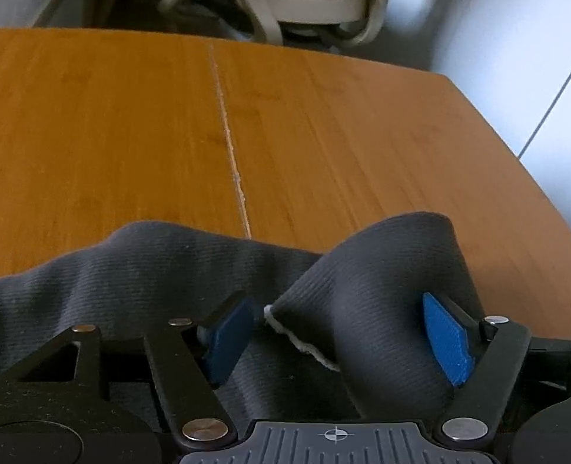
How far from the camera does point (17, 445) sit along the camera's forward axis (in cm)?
5.5

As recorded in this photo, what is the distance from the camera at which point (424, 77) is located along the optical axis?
421 millimetres

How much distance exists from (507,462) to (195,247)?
139 mm

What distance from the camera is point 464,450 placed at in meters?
0.057

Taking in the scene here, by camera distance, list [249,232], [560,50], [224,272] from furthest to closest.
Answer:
[560,50]
[249,232]
[224,272]

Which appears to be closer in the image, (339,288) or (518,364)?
(518,364)

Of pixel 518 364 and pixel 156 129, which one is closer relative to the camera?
pixel 518 364

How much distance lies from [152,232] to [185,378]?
0.101m

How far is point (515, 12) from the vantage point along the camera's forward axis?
2.430 feet

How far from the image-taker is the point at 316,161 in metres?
0.278

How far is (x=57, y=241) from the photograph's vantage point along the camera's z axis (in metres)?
0.189

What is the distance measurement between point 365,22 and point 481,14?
0.908 feet

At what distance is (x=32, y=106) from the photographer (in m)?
0.243

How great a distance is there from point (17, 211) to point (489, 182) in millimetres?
320

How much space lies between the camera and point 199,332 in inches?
4.03

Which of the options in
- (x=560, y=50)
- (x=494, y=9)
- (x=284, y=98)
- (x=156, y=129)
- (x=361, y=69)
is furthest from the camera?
(x=494, y=9)

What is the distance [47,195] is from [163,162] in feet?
0.226

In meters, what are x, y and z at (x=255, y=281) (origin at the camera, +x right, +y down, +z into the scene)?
(-0.012, 0.020, 0.175)

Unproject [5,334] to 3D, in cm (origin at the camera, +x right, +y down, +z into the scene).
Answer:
(-10.1, 3.8, 13.2)

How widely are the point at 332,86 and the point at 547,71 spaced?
1.937 ft

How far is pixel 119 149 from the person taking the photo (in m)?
0.239

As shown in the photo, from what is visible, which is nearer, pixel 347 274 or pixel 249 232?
pixel 347 274

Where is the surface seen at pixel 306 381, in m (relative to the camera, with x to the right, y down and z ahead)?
(0.007, 0.055, 0.157)
